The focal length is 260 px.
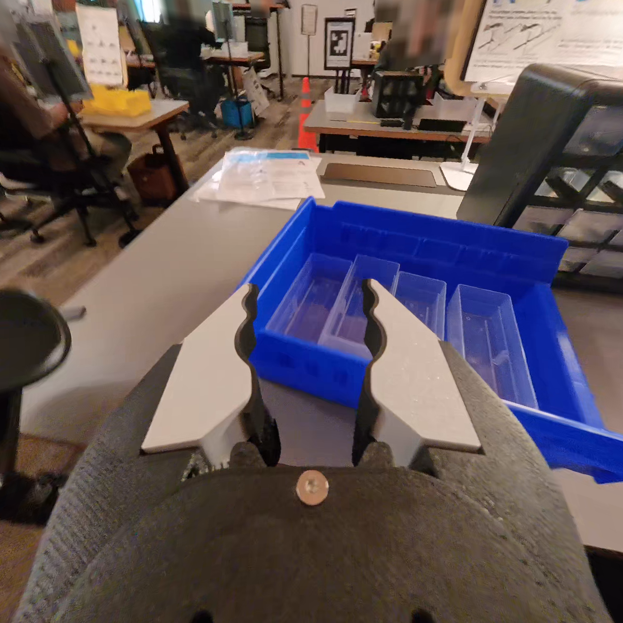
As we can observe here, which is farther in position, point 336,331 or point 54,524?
point 336,331

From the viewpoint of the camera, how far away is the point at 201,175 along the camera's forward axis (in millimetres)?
2726

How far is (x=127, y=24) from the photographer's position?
2958 mm

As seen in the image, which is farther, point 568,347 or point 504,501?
point 568,347

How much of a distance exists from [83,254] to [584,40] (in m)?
2.44

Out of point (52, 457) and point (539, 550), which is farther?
point (52, 457)

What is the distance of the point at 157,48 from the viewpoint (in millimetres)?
2919

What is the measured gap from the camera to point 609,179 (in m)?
0.28

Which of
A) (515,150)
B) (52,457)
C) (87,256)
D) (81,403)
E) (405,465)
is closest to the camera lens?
(405,465)

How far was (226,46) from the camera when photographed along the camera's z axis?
294.5 centimetres

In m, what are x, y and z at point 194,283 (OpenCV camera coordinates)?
(-0.162, -0.039, 0.363)

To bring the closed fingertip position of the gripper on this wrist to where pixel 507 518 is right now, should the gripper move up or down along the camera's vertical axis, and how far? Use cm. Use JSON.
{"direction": "down", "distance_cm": 5.5}

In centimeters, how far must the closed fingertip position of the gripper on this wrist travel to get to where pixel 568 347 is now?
25.0

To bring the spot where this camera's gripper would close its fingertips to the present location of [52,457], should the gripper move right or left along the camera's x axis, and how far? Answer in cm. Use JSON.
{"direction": "left", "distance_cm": 22.1}

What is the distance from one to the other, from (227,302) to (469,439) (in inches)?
3.76

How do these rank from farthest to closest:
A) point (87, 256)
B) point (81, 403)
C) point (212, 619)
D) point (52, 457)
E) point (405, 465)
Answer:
point (87, 256) > point (81, 403) > point (52, 457) > point (405, 465) > point (212, 619)

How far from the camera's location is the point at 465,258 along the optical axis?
301 mm

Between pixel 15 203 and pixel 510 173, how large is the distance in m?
3.46

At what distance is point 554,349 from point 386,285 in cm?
17.2

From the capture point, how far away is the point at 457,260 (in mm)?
306

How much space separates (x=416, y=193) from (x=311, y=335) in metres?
0.44

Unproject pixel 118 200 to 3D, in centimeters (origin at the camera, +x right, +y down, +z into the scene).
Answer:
(-139.9, -80.6, 189.6)

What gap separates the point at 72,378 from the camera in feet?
0.87

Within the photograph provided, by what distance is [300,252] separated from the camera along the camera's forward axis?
312 mm

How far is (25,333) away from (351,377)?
0.862 feet

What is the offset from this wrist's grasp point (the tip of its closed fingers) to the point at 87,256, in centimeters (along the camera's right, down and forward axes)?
(-151.7, -35.4, 161.9)

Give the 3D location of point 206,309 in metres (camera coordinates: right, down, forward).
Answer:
(-0.133, -0.003, 0.330)
